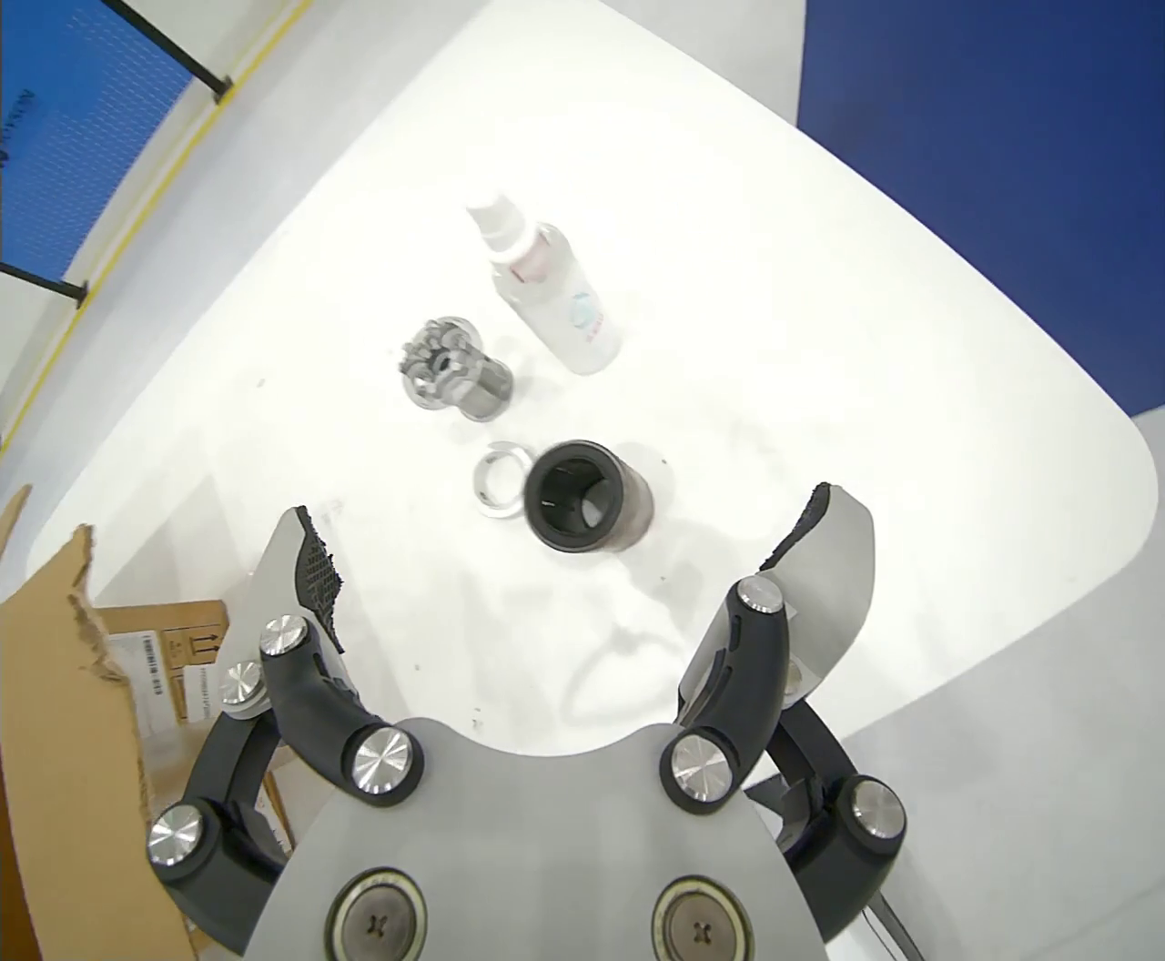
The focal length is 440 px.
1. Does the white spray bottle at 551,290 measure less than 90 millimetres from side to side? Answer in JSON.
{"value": true}
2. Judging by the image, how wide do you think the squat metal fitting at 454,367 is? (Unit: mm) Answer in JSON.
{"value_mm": 49}
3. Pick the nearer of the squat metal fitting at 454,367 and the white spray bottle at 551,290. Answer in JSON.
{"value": "white spray bottle"}
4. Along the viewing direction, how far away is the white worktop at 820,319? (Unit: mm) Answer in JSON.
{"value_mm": 228}
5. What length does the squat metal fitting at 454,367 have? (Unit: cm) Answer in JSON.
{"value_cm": 7.0}
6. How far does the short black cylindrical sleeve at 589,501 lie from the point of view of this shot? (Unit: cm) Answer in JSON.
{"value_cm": 25.8}
